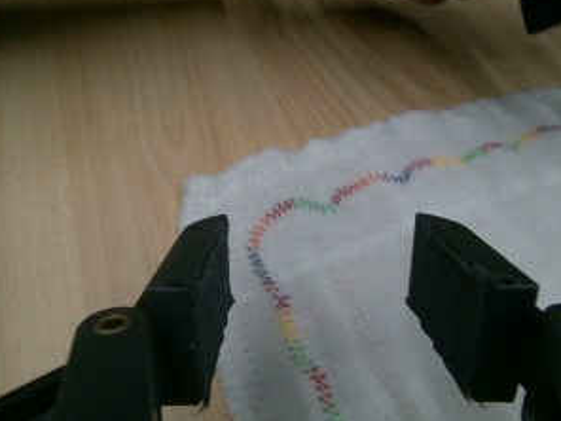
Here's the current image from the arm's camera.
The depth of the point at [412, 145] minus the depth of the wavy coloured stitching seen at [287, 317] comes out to 45 millimetres.
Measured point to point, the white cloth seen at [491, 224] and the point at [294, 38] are 133 millimetres apart.
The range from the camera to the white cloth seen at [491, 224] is 165 millimetres.
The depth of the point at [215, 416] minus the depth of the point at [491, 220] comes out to -44 millimetres.
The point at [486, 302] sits 70 millimetres from the camera.
